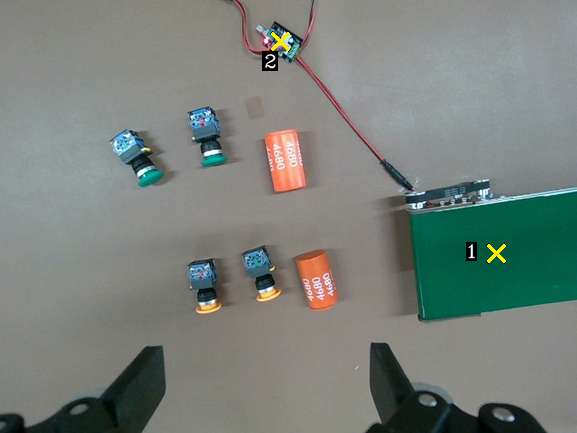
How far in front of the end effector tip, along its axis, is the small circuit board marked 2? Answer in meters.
Something like 0.343 m.
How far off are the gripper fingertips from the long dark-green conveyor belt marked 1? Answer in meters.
The long dark-green conveyor belt marked 1 is 0.405 m away.
